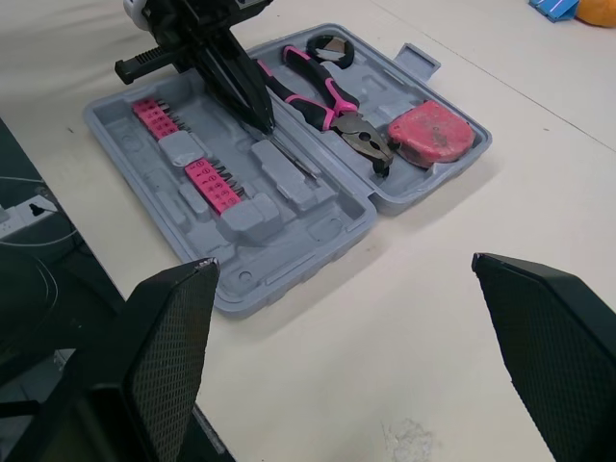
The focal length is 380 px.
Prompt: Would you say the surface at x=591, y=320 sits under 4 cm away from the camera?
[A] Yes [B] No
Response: [B]

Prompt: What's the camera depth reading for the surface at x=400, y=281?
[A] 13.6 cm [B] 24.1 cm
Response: [B]

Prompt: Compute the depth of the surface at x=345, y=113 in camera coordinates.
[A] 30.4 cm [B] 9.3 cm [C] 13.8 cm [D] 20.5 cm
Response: [A]

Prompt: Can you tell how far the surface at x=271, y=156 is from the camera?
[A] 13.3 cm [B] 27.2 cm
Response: [B]

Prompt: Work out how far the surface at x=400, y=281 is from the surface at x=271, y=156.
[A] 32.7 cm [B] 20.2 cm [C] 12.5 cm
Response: [C]

